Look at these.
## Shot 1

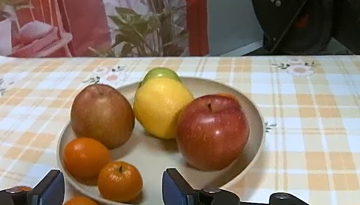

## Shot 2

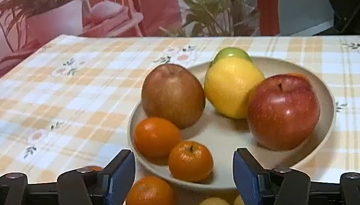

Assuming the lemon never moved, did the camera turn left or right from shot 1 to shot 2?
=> left
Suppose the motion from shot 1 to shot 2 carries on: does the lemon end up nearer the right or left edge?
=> right
